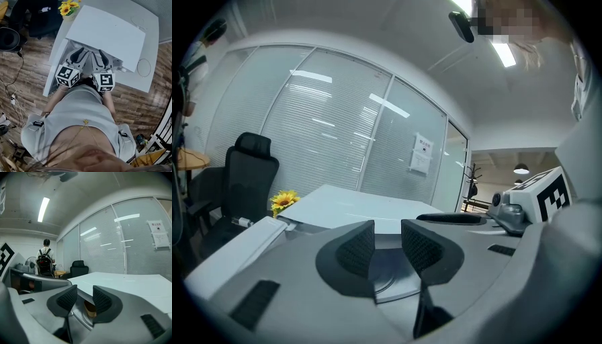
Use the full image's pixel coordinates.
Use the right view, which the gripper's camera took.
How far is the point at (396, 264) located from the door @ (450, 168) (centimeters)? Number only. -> 175.8
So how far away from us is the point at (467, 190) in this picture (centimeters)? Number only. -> 177.6
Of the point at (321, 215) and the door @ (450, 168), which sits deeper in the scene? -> door @ (450, 168)
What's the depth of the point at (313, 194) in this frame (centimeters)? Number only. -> 20.4
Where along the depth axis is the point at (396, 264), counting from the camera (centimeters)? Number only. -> 26.0
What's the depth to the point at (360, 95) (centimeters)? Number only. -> 87.9
